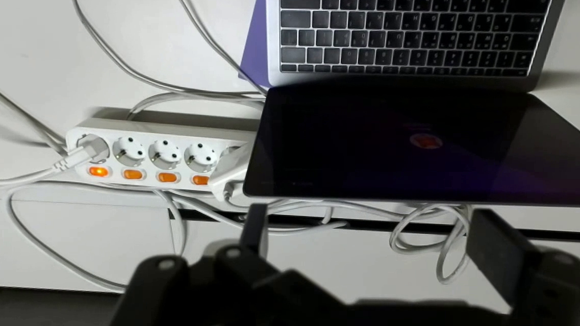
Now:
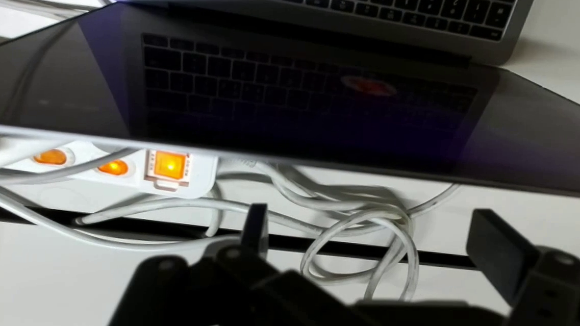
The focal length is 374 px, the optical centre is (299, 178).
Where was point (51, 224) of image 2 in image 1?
[228, 220]
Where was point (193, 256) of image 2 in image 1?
[315, 237]
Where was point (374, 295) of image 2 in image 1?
[445, 261]
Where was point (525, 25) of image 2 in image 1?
[545, 63]
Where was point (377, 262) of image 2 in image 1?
[446, 236]
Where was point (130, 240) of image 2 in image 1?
[274, 228]
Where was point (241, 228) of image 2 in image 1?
[345, 217]
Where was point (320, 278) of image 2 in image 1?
[403, 249]
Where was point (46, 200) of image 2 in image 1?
[223, 206]
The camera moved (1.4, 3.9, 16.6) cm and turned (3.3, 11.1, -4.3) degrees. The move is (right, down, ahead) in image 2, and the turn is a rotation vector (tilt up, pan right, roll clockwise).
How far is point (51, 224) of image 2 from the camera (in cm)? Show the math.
In image 1: (228, 220)
Lens distortion: small
Corrected for the turn = (228, 220) rotated by (-3.3, -11.1, 4.3) degrees = (144, 237)
Disparity in x = 144 - 51 = 93 px
Pixels from centre = 144 - 299 = -155 px
Depth = (focal length * move right - pixels from centre * move ahead) / disparity = (374 * 1.4 - (-155) * 16.6) / 93 = (523.6 - (-2573)) / 93 = 3096.6 / 93 = 33.3 cm
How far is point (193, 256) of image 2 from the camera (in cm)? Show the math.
In image 1: (315, 237)
Lens distortion: small
Corrected for the turn = (315, 237) rotated by (-3.3, -11.1, 4.3) degrees = (236, 258)
Disparity in x = 236 - 193 = 43 px
Pixels from centre = 236 - 299 = -63 px
Depth = (focal length * move right - pixels from centre * move ahead) / disparity = (374 * 1.4 - (-63) * 16.6) / 43 = (523.6 - (-1045.8)) / 43 = 1569.4 / 43 = 36.5 cm
